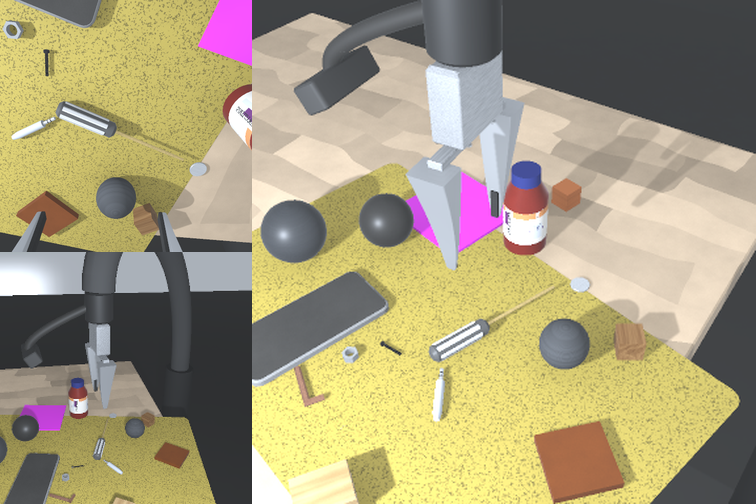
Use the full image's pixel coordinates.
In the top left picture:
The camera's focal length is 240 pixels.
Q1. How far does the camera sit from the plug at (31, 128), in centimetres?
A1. 23.3 cm

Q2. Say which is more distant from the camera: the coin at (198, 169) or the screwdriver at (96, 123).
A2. the coin

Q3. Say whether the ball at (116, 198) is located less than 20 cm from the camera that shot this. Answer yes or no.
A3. no

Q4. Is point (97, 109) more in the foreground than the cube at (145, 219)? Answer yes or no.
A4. yes

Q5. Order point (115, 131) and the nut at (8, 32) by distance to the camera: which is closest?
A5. the nut at (8, 32)

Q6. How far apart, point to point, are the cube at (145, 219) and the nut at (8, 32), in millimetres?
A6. 240 mm

